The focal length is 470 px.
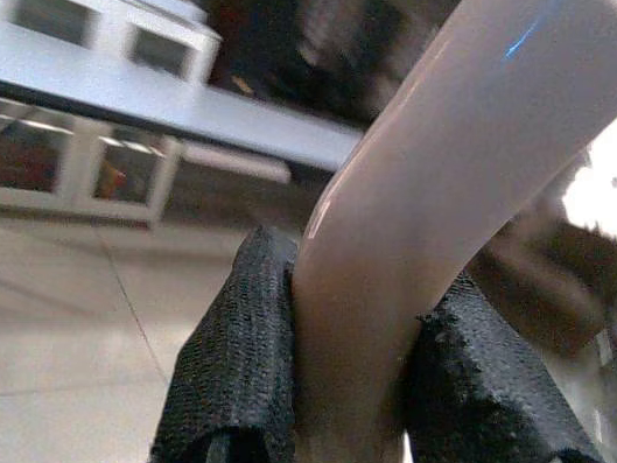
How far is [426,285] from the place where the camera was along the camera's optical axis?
0.216 feet

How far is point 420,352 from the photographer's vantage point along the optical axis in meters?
0.07

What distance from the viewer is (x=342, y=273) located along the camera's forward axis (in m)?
0.07

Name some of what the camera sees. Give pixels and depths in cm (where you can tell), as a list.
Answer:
- pale handle (435, 170): 6.2 cm
- grey bench (97, 83)

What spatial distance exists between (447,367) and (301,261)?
2.5 cm

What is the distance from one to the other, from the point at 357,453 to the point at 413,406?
0.045 feet

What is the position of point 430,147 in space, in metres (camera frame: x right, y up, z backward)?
(0.016, 0.011, -0.062)

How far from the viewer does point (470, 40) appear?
0.06 meters

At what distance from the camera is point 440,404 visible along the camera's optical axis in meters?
0.06

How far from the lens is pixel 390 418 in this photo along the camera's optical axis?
2.96 inches

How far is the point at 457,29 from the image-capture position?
0.06 metres

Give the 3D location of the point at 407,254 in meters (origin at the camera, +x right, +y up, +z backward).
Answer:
(0.013, -0.003, -0.064)

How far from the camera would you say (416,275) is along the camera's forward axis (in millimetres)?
65
